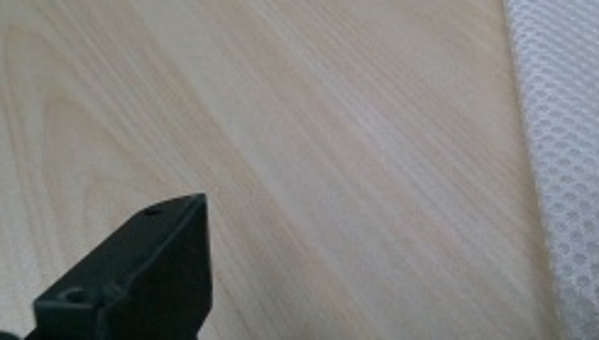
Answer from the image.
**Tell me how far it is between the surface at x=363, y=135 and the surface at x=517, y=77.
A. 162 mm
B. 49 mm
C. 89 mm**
B. 49 mm

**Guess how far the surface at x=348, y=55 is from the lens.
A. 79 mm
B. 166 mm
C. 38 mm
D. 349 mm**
B. 166 mm

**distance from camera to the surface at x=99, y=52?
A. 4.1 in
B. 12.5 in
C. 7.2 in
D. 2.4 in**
C. 7.2 in

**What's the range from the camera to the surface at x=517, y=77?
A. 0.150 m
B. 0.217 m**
A. 0.150 m

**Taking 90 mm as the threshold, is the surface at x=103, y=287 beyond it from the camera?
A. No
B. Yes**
A. No

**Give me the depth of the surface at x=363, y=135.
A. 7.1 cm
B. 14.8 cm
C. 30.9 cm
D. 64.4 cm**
B. 14.8 cm

